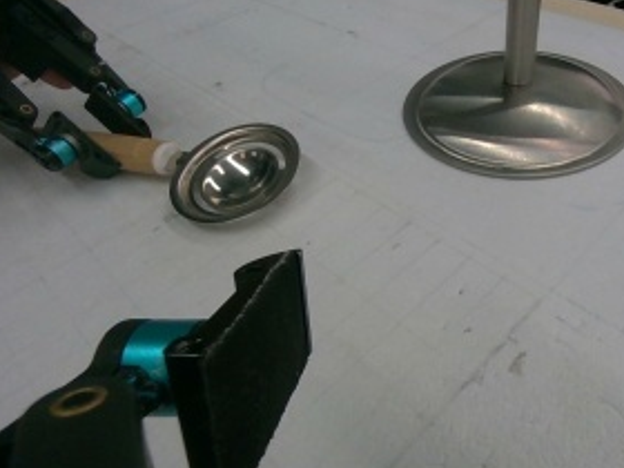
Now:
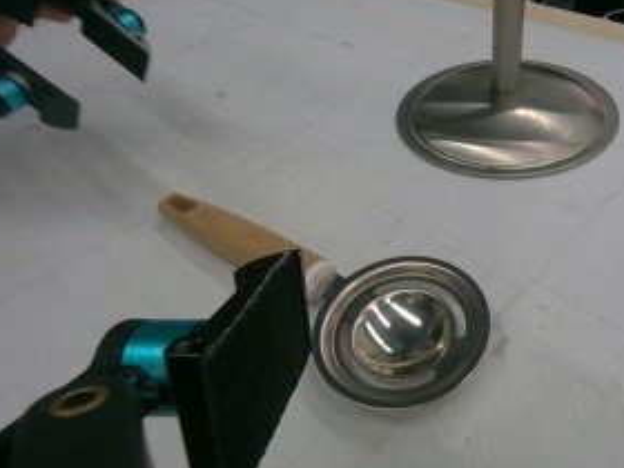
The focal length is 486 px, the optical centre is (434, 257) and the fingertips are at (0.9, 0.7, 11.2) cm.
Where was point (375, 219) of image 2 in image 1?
[382, 221]
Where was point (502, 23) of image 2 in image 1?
[517, 11]
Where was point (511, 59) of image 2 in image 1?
[525, 50]
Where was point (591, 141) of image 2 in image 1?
[609, 139]
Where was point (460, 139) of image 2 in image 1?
[471, 135]
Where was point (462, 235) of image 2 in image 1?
[474, 239]
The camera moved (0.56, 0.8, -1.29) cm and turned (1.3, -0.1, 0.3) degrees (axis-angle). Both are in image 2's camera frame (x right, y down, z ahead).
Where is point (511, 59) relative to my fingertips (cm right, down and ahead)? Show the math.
Match in image 1: (525, 50)
Lens distortion: small
With the camera's turn undone = (525, 50) rotated by (-1.3, 0.1, -0.3) degrees = (524, 62)
Disparity in x = 524 − 511 = 13 px
Pixels from centre = 524 − 434 = 90 px
Depth = (focal length × move right − pixels from centre × move ahead) ÷ disparity = (486 × 0.56 − 90 × (-1.29)) ÷ 13 = (272.16 − (-116.1)) ÷ 13 = 388.26 ÷ 13 = 29.9 cm
Right of the camera ≈ 4.8 cm
Down from the camera ≈ -12.3 cm
Offset = (right, down, depth) − fingertips = (4.8, -12.3, 29.9) − (0.9, 0.7, 11.2) = (3.9, -13.0, 18.7) cm
Between the fingers? no
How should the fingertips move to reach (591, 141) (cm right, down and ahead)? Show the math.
Match in image 1: (609, 139)
Lens distortion: small
With the camera's turn undone = (609, 139) rotated by (-1.3, 0.1, -0.3) degrees = (608, 150)
Disparity in x = 608 − 591 = 17 px
Pixels from centre = 608 − 434 = 174 px
Depth = (focal length × move right − pixels from centre × move ahead) ÷ disparity = (486 × 0.56 − 174 × (-1.29)) ÷ 17 = (272.16 − (-224.46)) ÷ 17 = 496.62 ÷ 17 = 29.2 cm
Right of the camera = (x − centre x) × depth ÷ focal length = (591 − 434) × 29.2 ÷ 486 = 9.4 cm
Down from the camera = (y − centre y) × depth ÷ focal length = (141 − 257) × 29.2 ÷ 486 = -7.0 cm
Offset = (right, down, depth) − fingertips = (9.4, -7.0, 29.2) − (0.9, 0.7, 11.2) = (8.5, -7.7, 18.0) cm
Between the fingers? no
